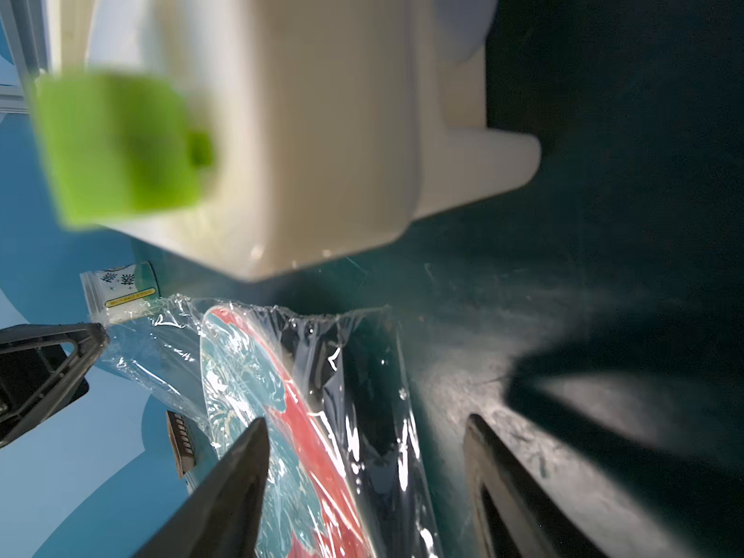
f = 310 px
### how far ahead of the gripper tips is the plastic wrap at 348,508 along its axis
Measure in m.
0.01 metres

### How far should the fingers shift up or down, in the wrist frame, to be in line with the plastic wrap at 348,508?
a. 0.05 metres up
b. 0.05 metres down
b

